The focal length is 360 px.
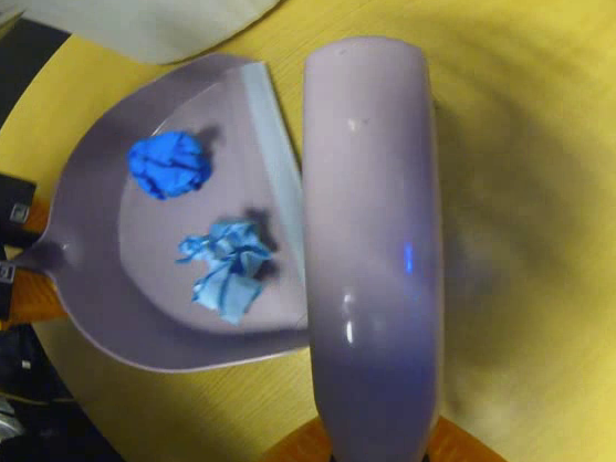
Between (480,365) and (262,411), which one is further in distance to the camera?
(262,411)

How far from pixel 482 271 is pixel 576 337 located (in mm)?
62

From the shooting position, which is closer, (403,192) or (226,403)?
(403,192)

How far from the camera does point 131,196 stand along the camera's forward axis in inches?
8.79

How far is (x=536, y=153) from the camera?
13.9 cm

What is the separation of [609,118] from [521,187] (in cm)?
7.1

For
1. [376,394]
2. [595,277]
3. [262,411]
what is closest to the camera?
[376,394]

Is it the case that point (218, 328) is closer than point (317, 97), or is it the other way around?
point (317, 97)

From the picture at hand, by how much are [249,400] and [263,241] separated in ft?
0.387

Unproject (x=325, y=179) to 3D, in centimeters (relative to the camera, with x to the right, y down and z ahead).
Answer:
(0.4, -1.5, 8.9)

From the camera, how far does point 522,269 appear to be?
140mm

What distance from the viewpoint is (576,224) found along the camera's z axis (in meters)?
0.131

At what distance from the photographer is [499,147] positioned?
0.478 feet

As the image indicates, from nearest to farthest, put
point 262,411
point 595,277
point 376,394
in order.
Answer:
point 376,394, point 595,277, point 262,411

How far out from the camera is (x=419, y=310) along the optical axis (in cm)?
8.0

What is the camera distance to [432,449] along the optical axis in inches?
3.37

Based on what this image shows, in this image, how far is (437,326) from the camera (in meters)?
0.083

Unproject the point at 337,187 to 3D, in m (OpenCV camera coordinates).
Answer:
(0.007, -0.012, 0.087)

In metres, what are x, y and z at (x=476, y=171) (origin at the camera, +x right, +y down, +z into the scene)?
(0.076, -0.033, 0.149)

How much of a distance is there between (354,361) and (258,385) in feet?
0.482

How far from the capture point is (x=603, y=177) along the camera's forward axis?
0.412 feet

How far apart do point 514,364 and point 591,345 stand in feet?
0.137

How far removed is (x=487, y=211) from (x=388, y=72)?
94mm
